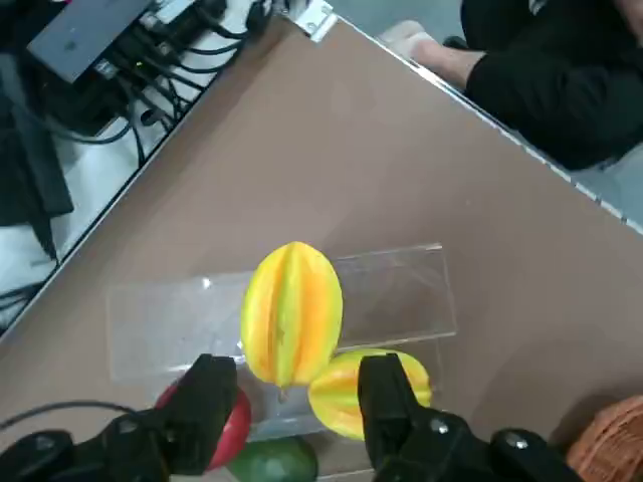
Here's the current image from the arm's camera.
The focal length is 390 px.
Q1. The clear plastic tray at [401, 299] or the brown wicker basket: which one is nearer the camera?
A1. the clear plastic tray

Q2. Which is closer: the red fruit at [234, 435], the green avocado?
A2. the red fruit

